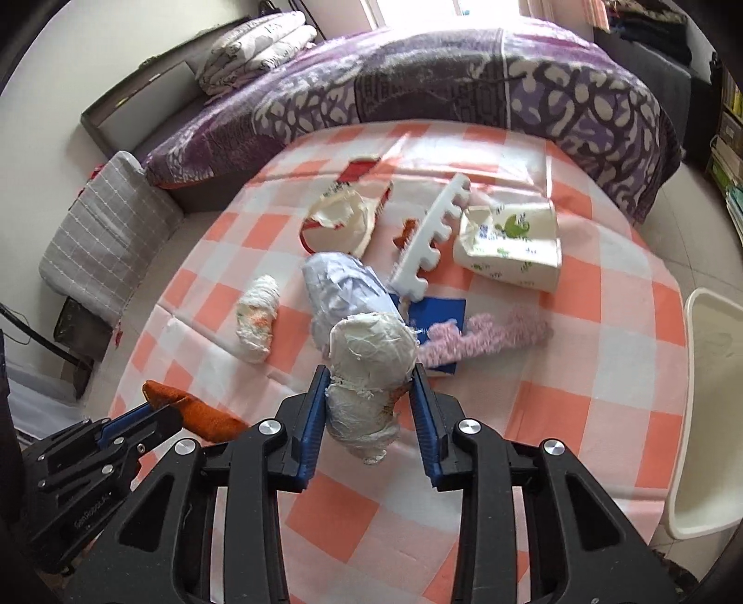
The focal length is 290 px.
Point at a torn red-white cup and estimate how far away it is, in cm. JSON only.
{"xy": [342, 219], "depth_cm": 24.1}
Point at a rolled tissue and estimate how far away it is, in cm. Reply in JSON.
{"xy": [258, 318], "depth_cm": 23.4}
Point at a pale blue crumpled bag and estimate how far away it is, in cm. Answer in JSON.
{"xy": [344, 288], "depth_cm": 16.8}
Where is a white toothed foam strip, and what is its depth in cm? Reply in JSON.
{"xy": [434, 233], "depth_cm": 21.7}
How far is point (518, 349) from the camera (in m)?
0.178
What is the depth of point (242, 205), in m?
0.393
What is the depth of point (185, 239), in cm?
102.2
